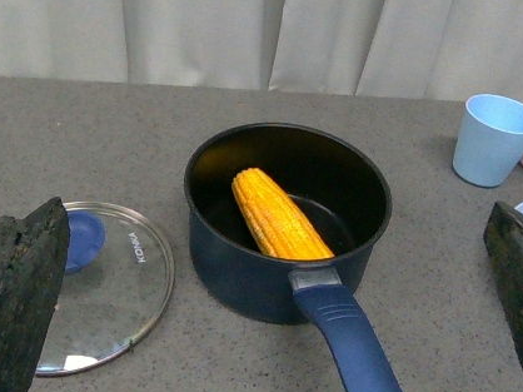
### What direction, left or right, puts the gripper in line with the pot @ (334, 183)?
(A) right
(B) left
(A) right

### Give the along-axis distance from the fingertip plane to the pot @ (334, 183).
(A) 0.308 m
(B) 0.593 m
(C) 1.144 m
(A) 0.308 m

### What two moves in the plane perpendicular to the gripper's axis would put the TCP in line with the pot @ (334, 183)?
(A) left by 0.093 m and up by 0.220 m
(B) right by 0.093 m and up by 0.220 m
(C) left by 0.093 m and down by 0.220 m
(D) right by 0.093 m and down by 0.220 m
(D) right by 0.093 m and down by 0.220 m

